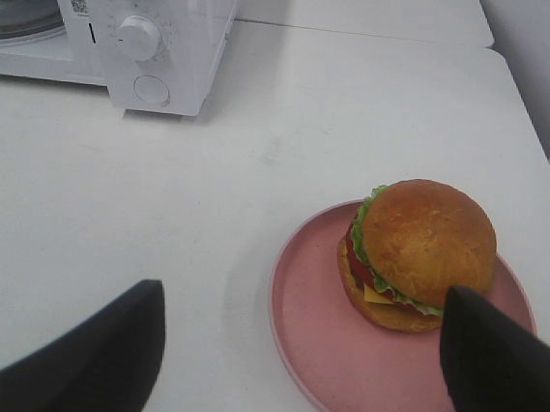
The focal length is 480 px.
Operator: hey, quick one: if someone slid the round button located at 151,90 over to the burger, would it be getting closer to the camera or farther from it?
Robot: closer
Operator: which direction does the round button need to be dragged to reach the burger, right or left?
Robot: right
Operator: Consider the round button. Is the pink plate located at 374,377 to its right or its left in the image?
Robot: right
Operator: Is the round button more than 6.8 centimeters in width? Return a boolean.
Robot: false
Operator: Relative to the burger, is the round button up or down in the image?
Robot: up
